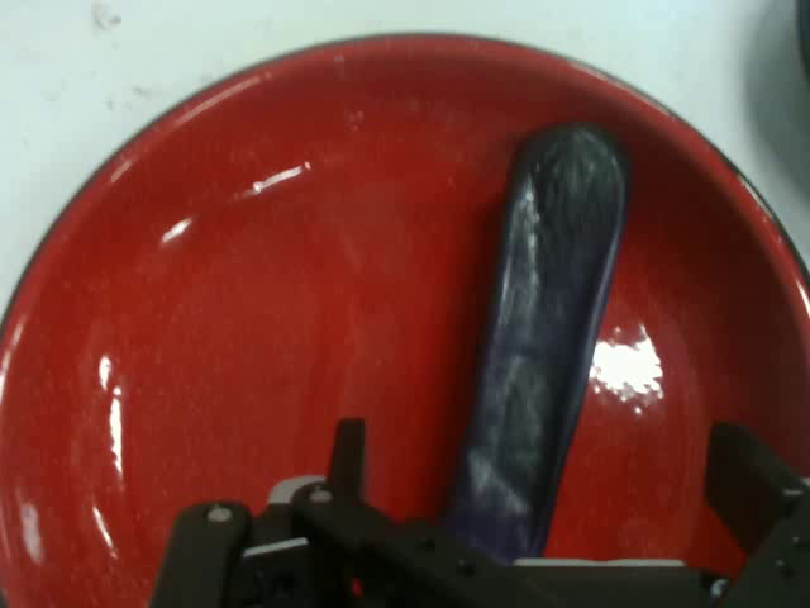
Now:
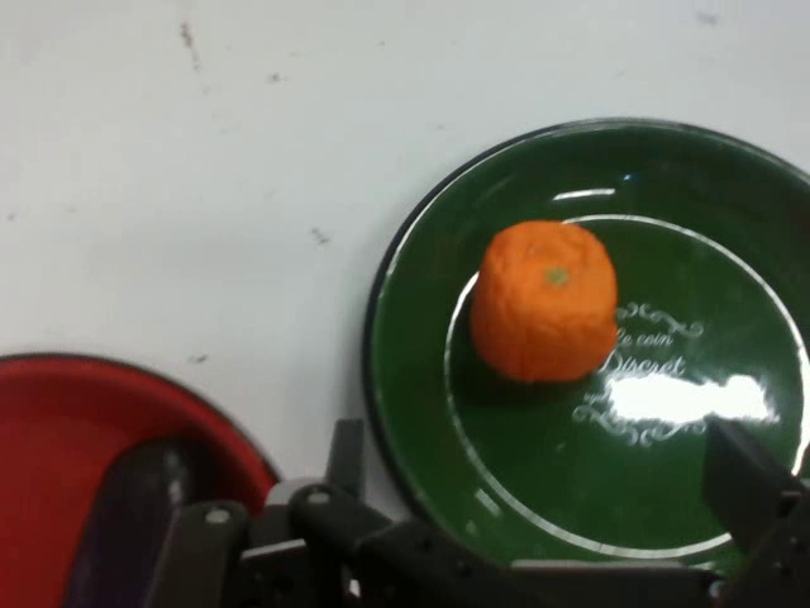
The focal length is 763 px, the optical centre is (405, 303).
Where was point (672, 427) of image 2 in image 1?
out of view
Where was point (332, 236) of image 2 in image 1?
out of view
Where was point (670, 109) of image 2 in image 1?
out of view
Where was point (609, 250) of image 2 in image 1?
out of view
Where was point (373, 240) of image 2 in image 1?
out of view
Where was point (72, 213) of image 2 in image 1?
out of view
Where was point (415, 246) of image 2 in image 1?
out of view
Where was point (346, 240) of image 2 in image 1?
out of view
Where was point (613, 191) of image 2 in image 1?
out of view
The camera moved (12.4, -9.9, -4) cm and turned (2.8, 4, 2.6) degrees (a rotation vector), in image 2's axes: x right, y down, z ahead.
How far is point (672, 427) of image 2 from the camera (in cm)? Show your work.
In image 1: out of view, so can't triangulate
Estimated depth ~ 31.8 cm
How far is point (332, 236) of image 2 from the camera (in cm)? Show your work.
In image 1: out of view, so can't triangulate
Estimated depth ~ 36.3 cm
